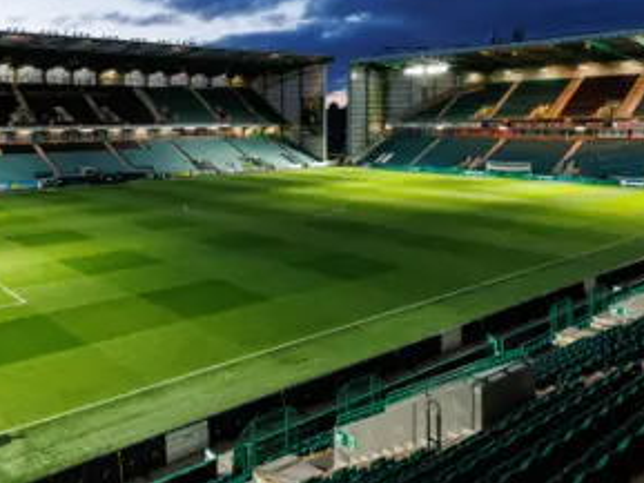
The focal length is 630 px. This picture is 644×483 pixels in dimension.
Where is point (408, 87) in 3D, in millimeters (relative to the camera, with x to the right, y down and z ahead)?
(9513, -18243, 75636)

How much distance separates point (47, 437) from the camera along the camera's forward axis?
444 inches

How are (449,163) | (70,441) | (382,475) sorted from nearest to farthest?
1. (382,475)
2. (70,441)
3. (449,163)

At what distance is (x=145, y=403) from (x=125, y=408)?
0.44 m

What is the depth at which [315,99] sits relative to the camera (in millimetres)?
72731

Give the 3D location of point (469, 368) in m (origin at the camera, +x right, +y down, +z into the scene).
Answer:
(2.68, 2.40, 13.41)

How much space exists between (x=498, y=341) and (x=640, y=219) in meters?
24.3

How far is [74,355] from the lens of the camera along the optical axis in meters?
14.8

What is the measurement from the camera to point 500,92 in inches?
2818

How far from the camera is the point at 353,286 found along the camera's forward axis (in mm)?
21568

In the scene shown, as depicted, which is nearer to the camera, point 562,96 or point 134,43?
point 134,43

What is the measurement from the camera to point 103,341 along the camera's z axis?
51.5ft

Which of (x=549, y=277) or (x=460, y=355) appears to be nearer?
(x=460, y=355)

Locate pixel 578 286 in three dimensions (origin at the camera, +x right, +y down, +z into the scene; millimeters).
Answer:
(7190, 1163, 20634)

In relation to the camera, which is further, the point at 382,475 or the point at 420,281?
the point at 420,281

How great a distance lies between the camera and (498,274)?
933 inches

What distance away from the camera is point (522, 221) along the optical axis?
3493 centimetres

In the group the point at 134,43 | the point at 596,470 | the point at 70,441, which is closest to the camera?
the point at 596,470

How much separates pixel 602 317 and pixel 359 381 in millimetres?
7171

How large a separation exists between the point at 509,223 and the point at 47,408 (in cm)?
2666

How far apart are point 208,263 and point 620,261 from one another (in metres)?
15.2

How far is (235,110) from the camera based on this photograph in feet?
234

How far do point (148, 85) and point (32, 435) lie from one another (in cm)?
6067
